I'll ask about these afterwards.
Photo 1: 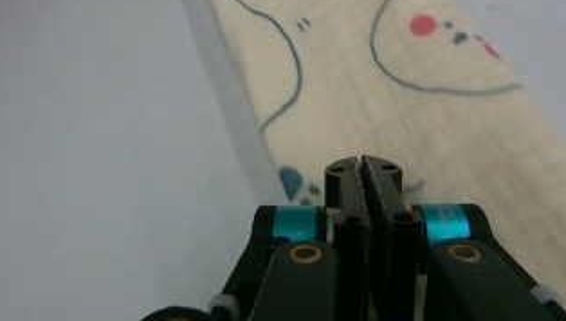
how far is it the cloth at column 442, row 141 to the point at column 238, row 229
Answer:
approx 2.6 inches
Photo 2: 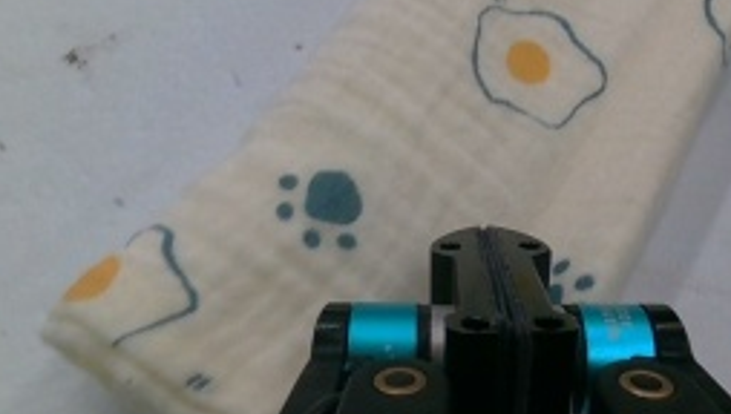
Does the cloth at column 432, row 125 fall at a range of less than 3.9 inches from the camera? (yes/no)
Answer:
No.
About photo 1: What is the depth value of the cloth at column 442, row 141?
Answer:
Around 4.0 inches.
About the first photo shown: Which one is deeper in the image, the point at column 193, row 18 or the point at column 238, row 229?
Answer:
I think the point at column 193, row 18.
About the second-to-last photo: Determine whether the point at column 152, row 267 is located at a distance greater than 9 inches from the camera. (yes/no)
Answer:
No.
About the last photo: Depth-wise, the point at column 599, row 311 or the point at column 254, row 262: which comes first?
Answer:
It looks like the point at column 599, row 311 is nearer.
